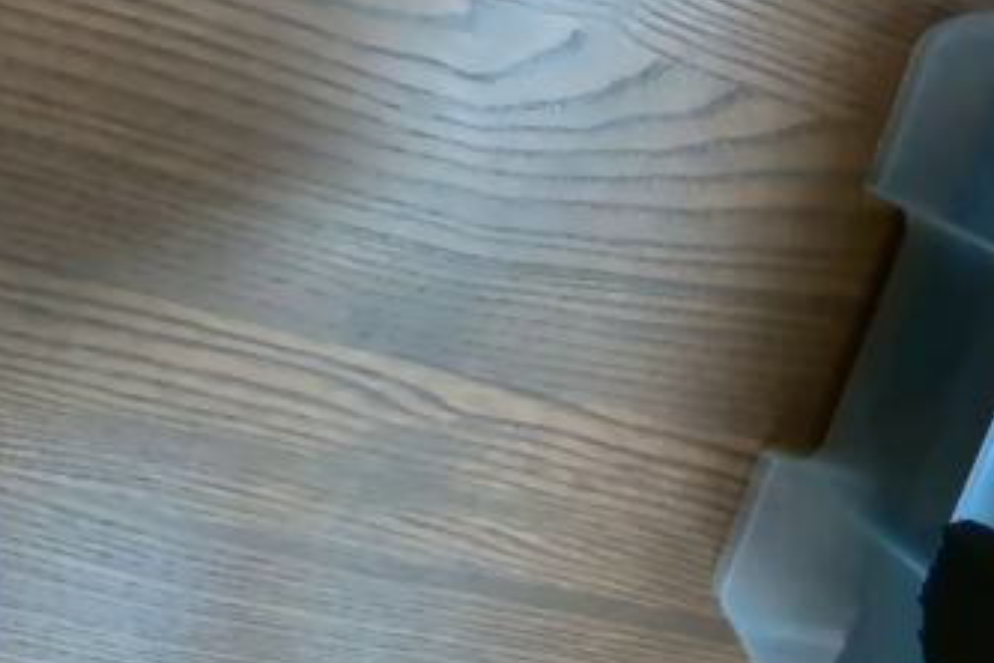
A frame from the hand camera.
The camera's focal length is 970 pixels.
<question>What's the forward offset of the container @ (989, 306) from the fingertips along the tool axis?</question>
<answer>About 7.0 inches, forward only.</answer>
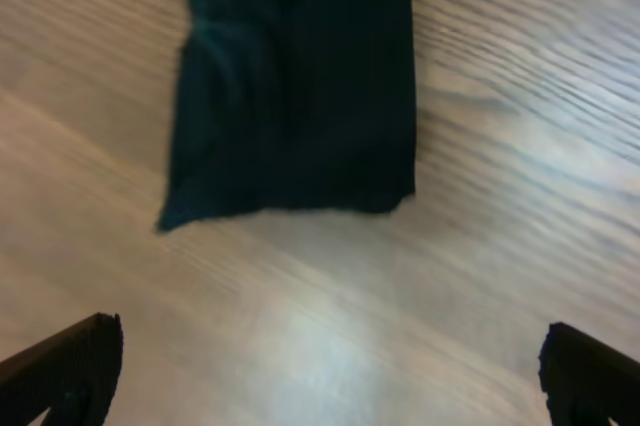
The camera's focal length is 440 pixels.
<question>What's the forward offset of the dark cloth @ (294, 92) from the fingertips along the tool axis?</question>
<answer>About 5.3 inches, forward only.</answer>
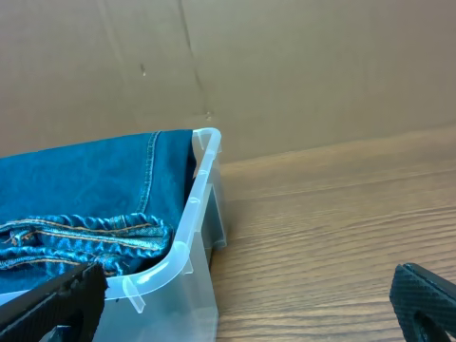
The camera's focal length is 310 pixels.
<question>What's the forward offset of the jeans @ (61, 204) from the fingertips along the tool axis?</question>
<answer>About 8.1 inches, forward only.</answer>
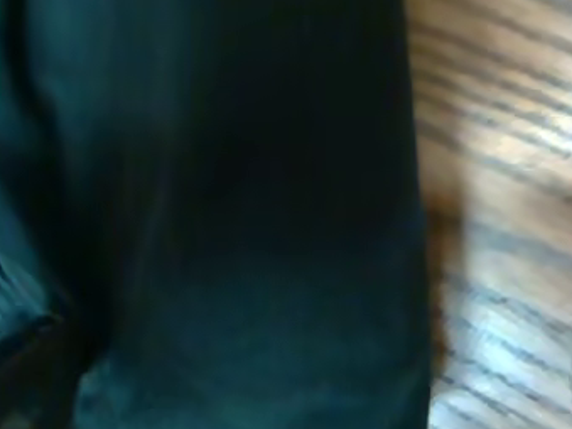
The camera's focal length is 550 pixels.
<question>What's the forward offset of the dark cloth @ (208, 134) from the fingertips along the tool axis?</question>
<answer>About 0.7 inches, forward only.</answer>
